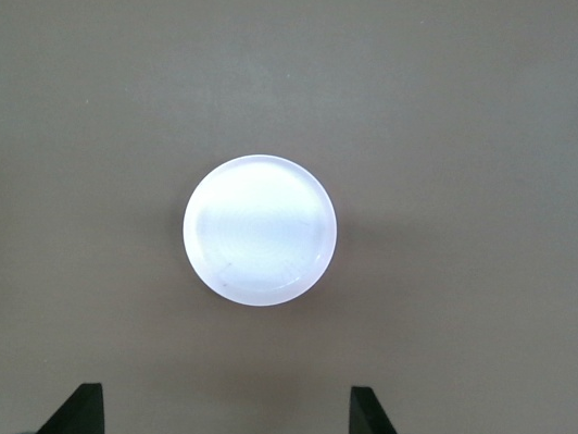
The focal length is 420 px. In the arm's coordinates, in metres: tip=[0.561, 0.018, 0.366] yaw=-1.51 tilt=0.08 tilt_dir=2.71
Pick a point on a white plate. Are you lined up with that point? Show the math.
White plate: pixel (259, 222)
Where the gripper would land: (257, 237)
Gap right in the picture ≈ 0.003 m
Gap up in the picture ≈ 0.019 m
Picture right, in the arm's axes = (cos(yaw), sin(yaw)) = (cos(-1.51), sin(-1.51)) = (0.061, -0.998)
Picture up, in the arm's axes = (-sin(yaw), cos(yaw)) = (0.998, 0.061)
Move = gap right * picture right + gap up * picture up = 0.003 * (0.061, -0.998) + 0.019 * (0.998, 0.061) = (0.019, -0.002) m
Target = tip + move = (0.561, 0.018) + (0.019, -0.002) = (0.580, 0.016) m
Length of the move = sqrt(0.019^2 + (-0.002)^2) = 0.019 m
Lined up (within 0.02 m)? 0.019 < 0.02, so yes
